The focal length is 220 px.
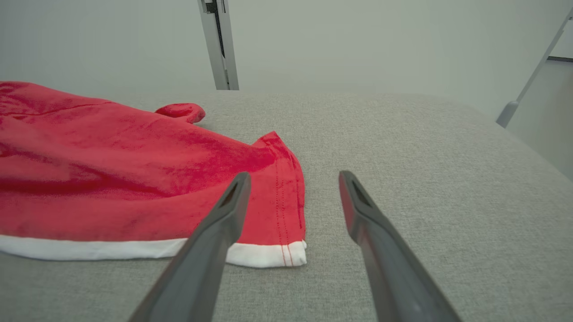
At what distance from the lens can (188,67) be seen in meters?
0.697

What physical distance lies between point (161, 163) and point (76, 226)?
76 millimetres

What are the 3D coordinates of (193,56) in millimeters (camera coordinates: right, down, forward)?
(-284, -320, 676)

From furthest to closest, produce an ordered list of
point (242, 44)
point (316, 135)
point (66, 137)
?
point (242, 44) > point (316, 135) > point (66, 137)

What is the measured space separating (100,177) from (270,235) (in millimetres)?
150

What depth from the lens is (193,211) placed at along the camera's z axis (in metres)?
0.169

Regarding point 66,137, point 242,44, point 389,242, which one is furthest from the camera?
point 242,44

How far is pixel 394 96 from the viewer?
1.344 feet

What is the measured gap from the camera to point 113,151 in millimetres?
196

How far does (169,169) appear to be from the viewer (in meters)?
0.196

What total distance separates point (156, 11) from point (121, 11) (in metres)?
0.103

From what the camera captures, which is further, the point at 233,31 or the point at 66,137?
the point at 233,31

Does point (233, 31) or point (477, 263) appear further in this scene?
point (233, 31)

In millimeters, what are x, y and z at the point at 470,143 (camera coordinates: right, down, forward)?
(247, -21, 289)

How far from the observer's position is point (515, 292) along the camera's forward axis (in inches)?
5.88

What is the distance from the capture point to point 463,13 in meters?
0.584

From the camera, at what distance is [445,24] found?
0.604 meters

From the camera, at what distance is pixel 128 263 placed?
6.45 inches

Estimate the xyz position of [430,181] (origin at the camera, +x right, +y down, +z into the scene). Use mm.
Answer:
(152, 23, 230)

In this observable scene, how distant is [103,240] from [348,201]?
0.607ft

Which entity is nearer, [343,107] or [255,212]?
[255,212]

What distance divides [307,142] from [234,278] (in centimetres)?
17.1

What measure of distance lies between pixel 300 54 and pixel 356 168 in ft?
1.763
